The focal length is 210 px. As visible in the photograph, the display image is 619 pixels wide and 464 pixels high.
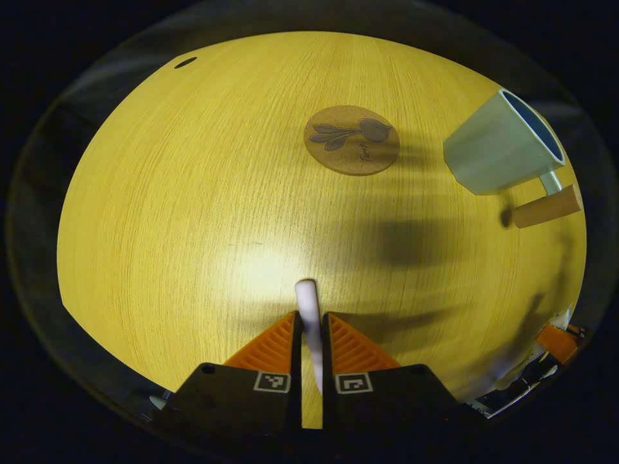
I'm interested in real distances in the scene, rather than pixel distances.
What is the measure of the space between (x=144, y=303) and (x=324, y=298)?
18.3 centimetres

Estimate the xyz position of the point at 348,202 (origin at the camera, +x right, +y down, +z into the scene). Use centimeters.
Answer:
(2.9, -2.6, 15.3)

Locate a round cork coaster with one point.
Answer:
(351, 140)

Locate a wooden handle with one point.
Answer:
(546, 206)

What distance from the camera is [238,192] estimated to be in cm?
15.6

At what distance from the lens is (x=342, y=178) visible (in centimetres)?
15.5

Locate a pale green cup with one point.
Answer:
(501, 145)

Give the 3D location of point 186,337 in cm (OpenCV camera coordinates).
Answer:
(-11.9, 11.3, 14.7)

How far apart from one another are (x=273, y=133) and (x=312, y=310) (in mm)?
166

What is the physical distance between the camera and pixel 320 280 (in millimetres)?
148

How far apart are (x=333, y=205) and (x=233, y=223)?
78 mm

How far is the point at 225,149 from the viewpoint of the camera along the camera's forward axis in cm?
16.1

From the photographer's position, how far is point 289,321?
0.121 metres

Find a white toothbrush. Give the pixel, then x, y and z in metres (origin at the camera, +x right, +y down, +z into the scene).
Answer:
[307, 299], at (-0.001, 0.053, 0.137)

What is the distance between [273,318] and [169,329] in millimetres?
115

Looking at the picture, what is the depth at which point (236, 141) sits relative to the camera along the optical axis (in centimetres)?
16.1

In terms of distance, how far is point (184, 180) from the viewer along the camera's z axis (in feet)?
0.521

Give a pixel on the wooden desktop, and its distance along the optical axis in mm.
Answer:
[191, 194], 158 mm

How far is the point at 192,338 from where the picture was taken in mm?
147
